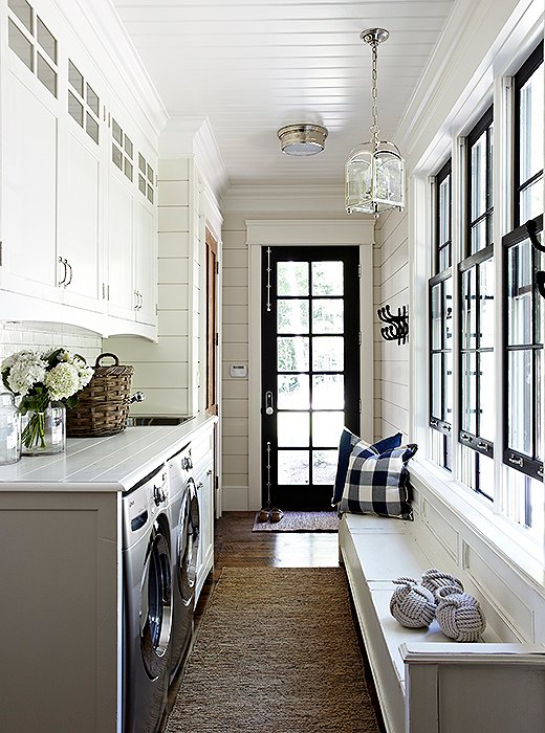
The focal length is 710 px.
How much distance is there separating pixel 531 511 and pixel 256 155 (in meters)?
3.34

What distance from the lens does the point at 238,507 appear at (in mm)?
5820

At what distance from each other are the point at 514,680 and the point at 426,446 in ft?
7.51

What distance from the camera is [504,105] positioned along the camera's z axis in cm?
245

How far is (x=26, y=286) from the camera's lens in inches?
81.2

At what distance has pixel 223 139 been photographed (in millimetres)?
4496

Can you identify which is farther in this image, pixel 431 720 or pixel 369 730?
pixel 369 730

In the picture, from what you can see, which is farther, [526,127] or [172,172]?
[172,172]

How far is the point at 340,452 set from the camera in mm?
4027

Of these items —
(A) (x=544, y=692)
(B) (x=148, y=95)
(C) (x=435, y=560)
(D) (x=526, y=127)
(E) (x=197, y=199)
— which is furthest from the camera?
(E) (x=197, y=199)

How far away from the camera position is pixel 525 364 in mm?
2260

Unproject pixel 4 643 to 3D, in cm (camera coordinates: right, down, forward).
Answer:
(-73, 75, 192)

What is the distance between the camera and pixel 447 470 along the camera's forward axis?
11.6 feet

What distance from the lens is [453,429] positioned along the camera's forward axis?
3195mm

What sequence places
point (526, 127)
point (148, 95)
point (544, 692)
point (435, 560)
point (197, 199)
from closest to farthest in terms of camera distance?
point (544, 692) < point (526, 127) < point (435, 560) < point (148, 95) < point (197, 199)

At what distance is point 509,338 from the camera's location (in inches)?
94.2

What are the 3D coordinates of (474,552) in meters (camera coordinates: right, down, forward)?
(0.69, 0.64, 2.43)

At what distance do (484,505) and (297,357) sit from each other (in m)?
3.26

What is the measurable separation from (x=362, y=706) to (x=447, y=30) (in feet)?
8.62

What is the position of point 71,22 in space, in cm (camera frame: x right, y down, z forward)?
(-71, -122, 250)

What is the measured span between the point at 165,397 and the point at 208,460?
476mm

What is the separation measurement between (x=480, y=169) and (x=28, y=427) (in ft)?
6.80

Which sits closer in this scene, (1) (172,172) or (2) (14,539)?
(2) (14,539)
